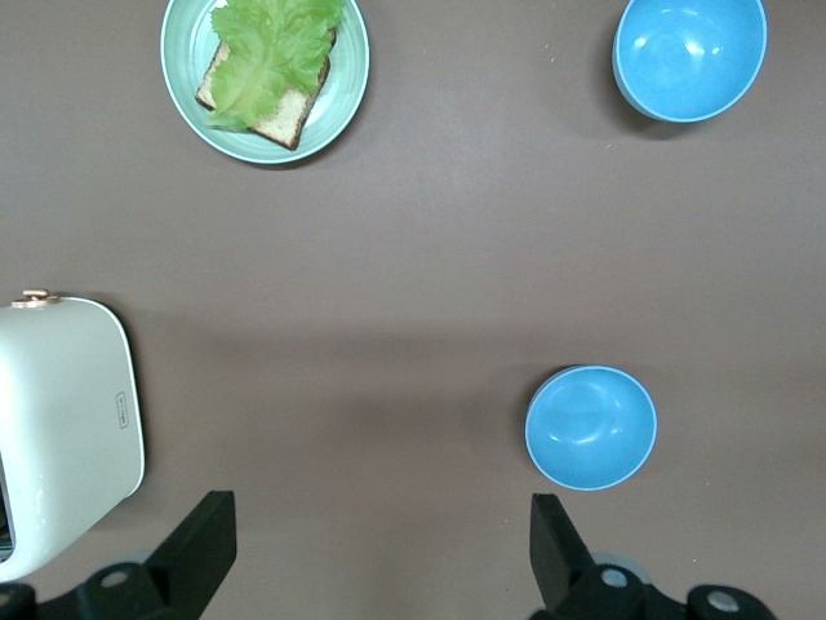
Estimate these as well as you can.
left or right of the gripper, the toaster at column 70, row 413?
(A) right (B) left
B
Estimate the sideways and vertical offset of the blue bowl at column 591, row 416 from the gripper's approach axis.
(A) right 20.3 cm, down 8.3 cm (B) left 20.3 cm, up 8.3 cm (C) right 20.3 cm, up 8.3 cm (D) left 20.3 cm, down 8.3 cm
A
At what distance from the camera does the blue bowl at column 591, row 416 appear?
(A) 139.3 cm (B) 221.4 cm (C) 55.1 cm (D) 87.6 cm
C
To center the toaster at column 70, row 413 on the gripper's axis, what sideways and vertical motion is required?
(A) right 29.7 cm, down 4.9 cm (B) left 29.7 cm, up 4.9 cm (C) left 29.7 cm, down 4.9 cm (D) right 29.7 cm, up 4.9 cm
C
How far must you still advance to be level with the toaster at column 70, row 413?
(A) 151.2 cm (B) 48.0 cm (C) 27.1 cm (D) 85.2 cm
C
